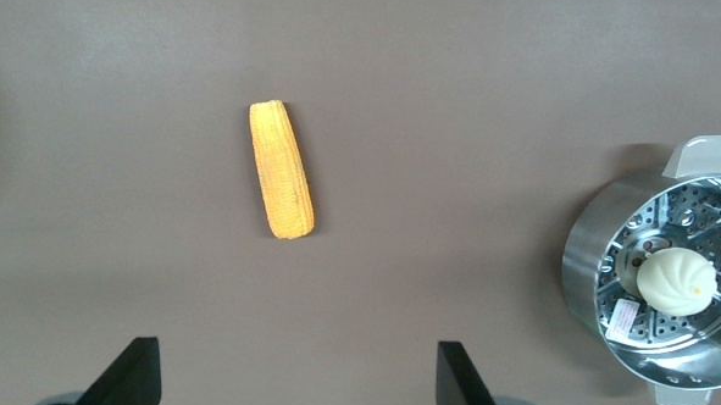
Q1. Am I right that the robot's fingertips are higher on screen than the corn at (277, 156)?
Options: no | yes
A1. no

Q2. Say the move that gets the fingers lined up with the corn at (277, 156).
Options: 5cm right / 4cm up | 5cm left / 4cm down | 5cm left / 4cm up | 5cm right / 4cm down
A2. 5cm left / 4cm up

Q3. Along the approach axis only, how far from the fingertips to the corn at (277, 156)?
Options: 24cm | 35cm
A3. 35cm

